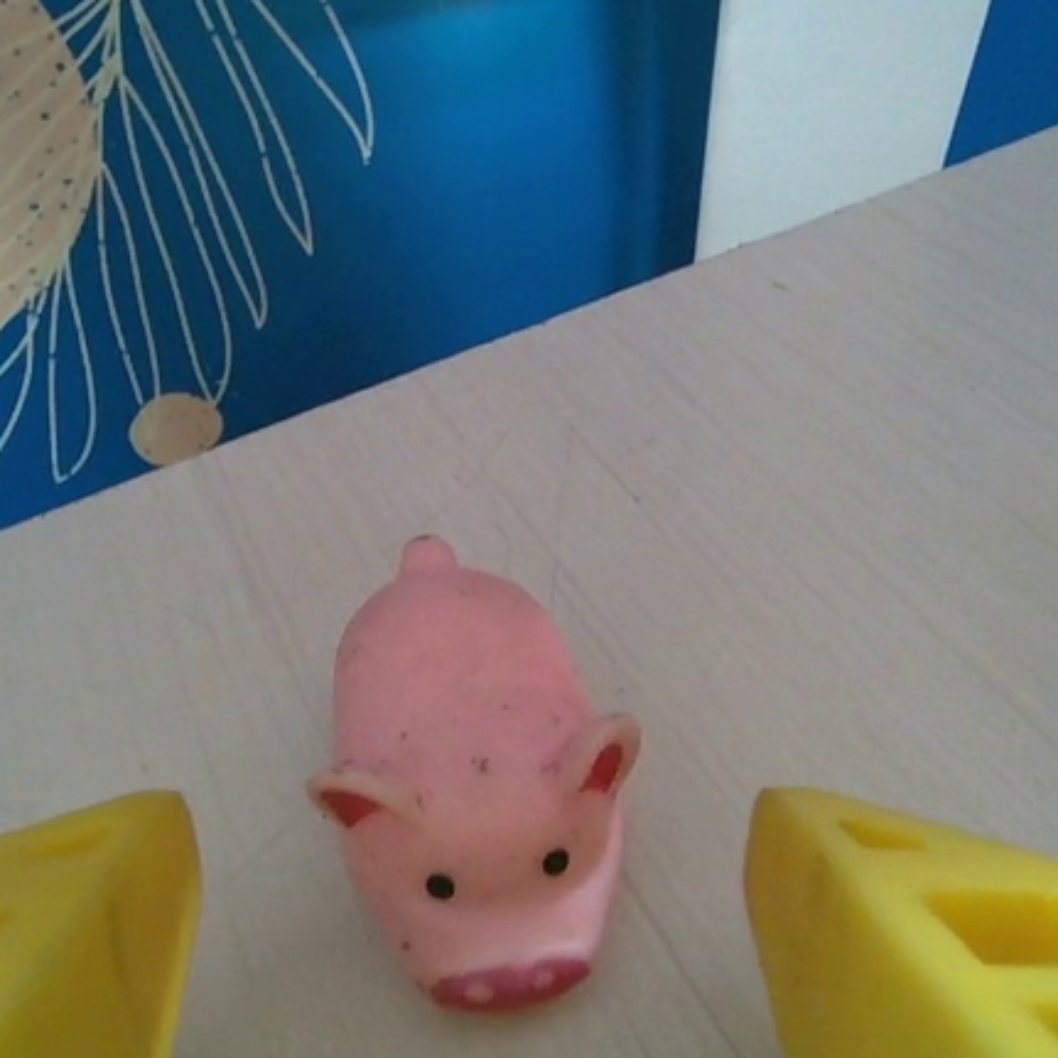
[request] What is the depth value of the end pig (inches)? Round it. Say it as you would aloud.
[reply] four inches
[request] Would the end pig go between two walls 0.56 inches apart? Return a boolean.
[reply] false
